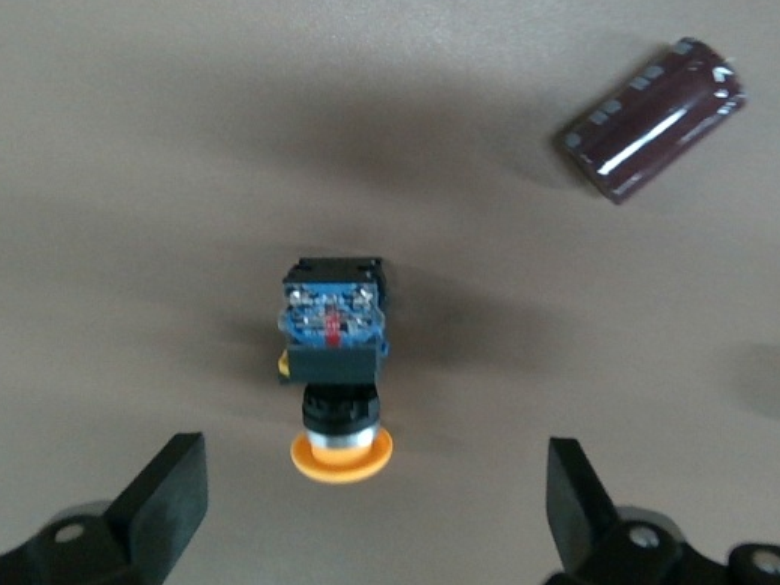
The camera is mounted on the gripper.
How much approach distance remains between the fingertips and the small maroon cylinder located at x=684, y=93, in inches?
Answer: 1.1 in
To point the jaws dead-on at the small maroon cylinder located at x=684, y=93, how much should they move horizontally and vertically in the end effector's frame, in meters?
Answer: right: 0.094 m; up: 0.102 m
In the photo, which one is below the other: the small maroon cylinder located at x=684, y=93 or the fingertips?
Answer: the fingertips
